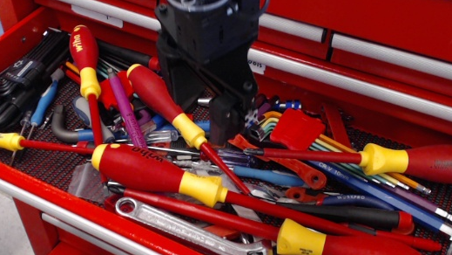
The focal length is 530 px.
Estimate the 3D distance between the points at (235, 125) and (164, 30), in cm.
8.0
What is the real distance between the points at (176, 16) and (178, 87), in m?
0.081
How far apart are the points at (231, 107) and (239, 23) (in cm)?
5.0
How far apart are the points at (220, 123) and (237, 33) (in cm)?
5.6
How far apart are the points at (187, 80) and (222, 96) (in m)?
0.072
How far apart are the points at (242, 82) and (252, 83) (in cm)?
0.6
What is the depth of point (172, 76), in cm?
37.6
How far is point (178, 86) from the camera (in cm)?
38.8
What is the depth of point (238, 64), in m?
0.321
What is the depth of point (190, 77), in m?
0.389
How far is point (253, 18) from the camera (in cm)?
32.2
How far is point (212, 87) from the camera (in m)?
0.339
